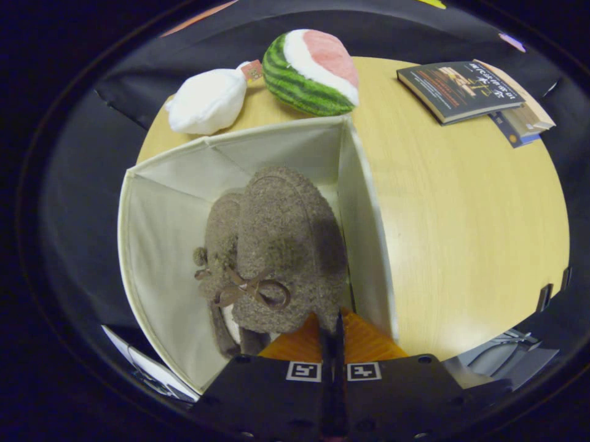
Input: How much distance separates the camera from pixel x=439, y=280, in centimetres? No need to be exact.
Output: Maybe 22 cm.
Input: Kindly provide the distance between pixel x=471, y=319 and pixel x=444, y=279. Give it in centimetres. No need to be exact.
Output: The distance is about 12 cm.
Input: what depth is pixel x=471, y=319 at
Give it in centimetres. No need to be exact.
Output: That's 19 cm.
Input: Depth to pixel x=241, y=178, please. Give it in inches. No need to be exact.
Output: That's 8 in.
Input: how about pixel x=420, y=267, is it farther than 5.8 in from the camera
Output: yes
